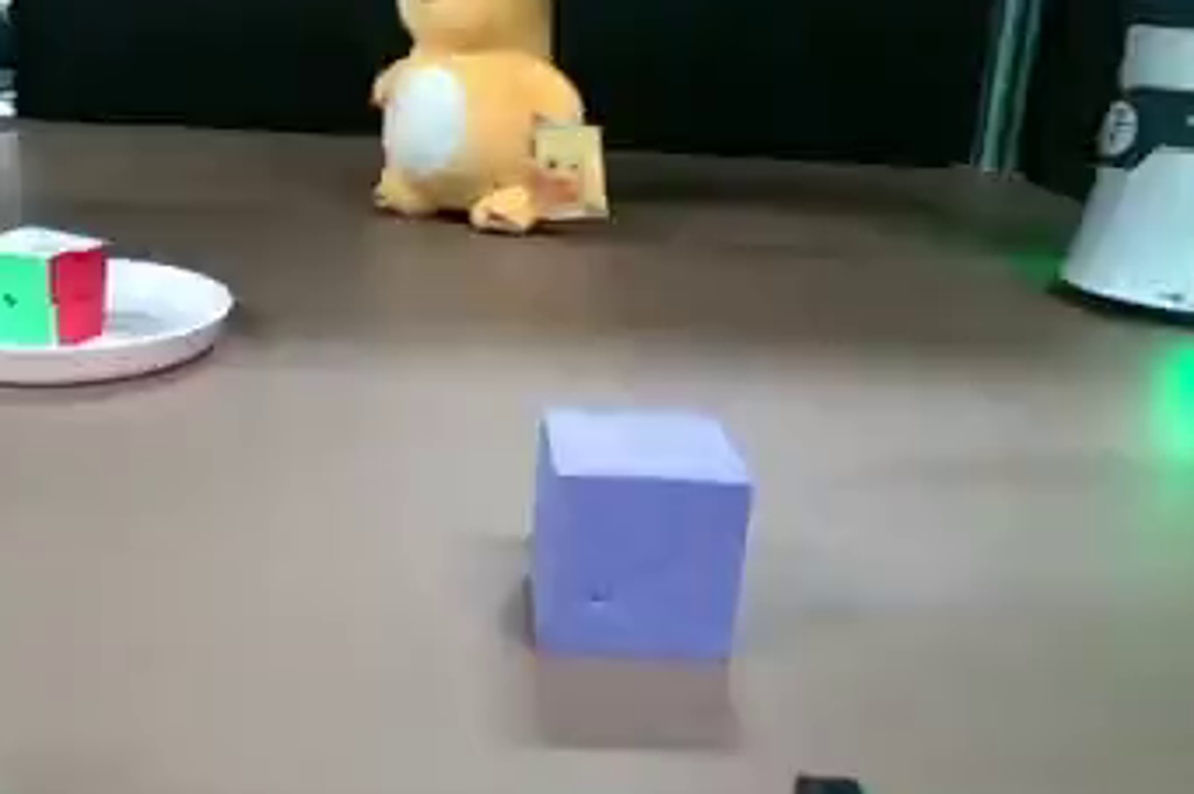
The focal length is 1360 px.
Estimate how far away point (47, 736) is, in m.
0.36
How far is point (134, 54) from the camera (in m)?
1.49
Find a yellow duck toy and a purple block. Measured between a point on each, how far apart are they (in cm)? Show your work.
Yellow duck toy: at (460, 106), depth ≈ 101.9 cm
Purple block: at (642, 491), depth ≈ 40.4 cm
Difference across the image ≈ 23.4 cm
Depth difference = 101.9 − 40.4 = 61.5 cm
Total distance = √(difference across the image² + depth difference²) = √(23.4² + 61.5²) = 65.8 cm
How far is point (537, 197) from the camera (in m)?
1.05
